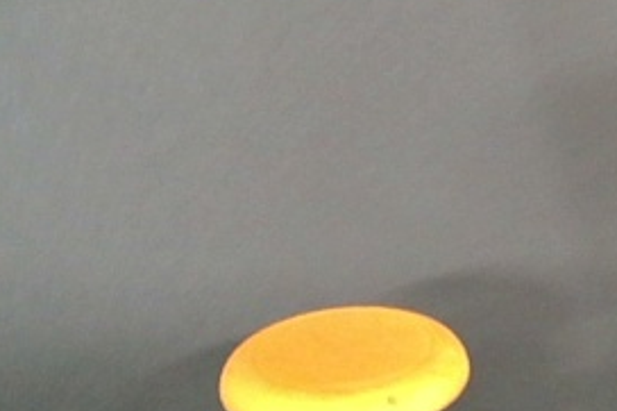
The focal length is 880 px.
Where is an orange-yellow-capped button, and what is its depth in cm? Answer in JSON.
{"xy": [332, 378], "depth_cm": 14.0}
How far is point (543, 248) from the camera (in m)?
0.19
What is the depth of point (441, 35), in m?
0.18
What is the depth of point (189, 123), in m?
0.18
